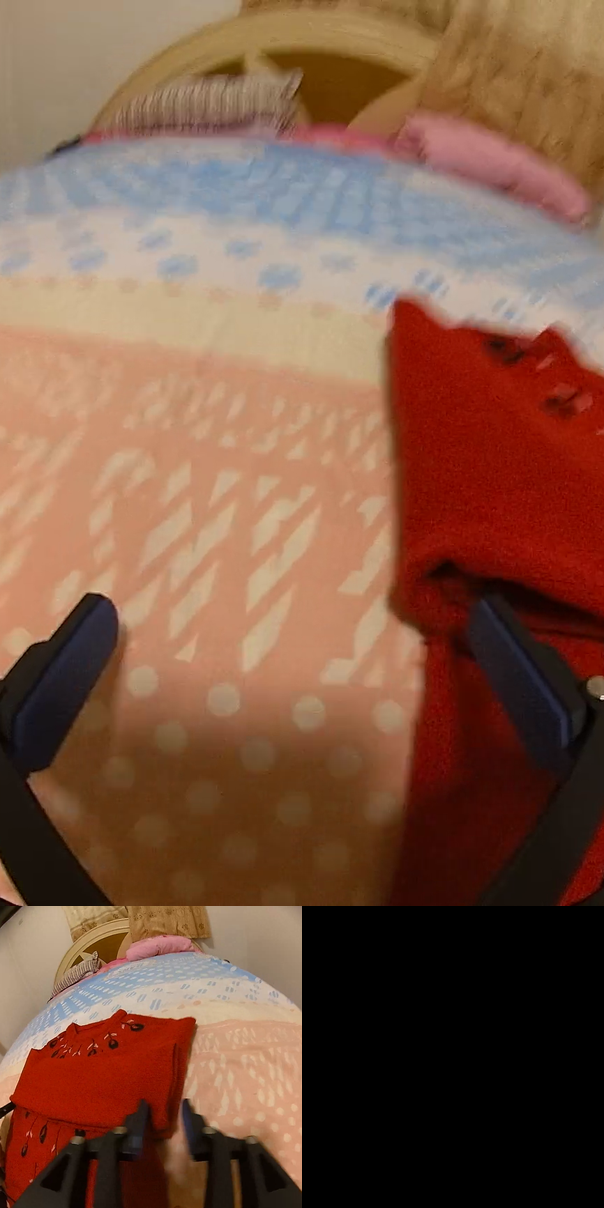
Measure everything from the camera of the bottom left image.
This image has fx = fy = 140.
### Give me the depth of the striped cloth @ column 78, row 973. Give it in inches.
46.3 inches

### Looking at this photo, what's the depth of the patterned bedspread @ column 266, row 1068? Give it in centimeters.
12.9 centimeters

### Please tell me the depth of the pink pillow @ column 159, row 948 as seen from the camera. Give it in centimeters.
87.0 centimeters

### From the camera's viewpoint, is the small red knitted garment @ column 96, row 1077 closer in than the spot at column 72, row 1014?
Yep

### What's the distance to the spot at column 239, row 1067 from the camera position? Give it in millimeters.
144 millimeters

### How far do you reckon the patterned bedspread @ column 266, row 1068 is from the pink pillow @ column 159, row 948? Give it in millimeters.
1136 millimeters

